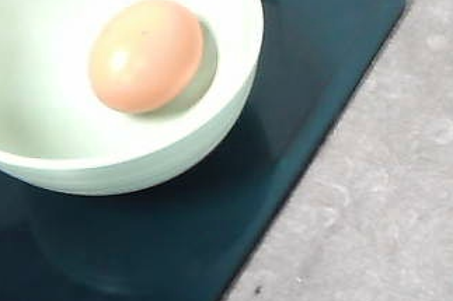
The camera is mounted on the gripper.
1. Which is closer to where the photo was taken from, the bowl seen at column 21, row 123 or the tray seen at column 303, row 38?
Going with the bowl.
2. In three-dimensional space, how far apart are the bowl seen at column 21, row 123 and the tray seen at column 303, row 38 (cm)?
The distance is about 14.0 cm.
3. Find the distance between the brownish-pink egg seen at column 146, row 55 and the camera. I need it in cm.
Roughly 26.6 cm from the viewpoint.
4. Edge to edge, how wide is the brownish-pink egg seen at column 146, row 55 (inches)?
Just about 2.1 in.
